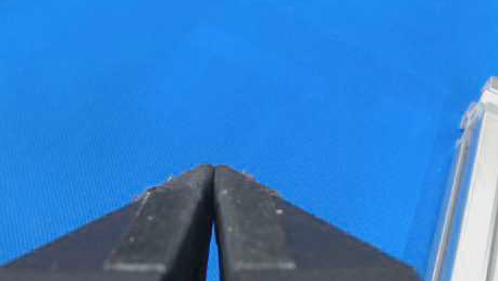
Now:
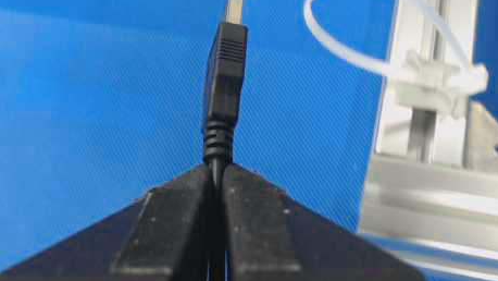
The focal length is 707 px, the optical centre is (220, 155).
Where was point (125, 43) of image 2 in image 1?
out of view
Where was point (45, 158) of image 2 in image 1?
out of view
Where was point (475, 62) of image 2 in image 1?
out of view
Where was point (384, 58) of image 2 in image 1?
out of view
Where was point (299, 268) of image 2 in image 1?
on the gripper
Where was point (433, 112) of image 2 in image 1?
out of view
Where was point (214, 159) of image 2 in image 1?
moved
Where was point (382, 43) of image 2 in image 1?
out of view
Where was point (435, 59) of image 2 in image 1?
out of view
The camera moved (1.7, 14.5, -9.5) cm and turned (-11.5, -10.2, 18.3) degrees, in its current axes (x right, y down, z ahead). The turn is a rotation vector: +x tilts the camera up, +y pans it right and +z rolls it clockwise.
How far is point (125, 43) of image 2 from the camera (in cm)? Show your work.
In image 1: out of view, so can't triangulate
Estimated depth ≈ 30.4 cm
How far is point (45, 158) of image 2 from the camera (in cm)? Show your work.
In image 1: out of view, so can't triangulate
Estimated depth ≈ 27.9 cm
